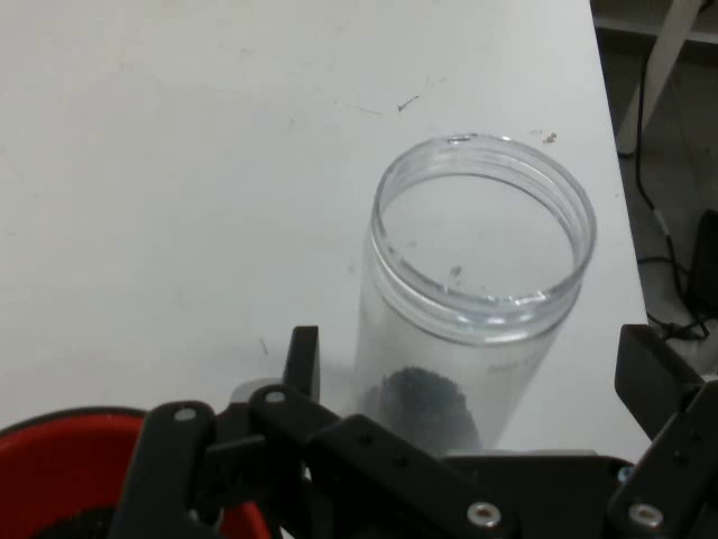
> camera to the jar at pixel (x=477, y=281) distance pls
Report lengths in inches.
8.1
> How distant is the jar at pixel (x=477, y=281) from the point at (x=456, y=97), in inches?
11.7
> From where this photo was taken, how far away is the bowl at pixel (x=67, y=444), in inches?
10.6
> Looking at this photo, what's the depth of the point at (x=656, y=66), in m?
1.051
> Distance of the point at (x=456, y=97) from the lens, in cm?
47.5
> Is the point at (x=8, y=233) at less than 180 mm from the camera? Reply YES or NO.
NO
